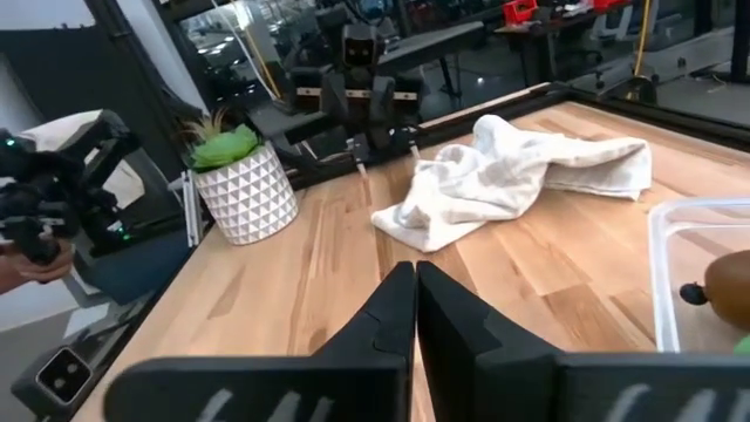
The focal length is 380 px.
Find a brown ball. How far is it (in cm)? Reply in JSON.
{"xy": [731, 284], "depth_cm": 21.8}
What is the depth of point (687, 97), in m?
2.770
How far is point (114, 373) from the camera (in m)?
0.406
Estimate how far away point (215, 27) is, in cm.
335.8
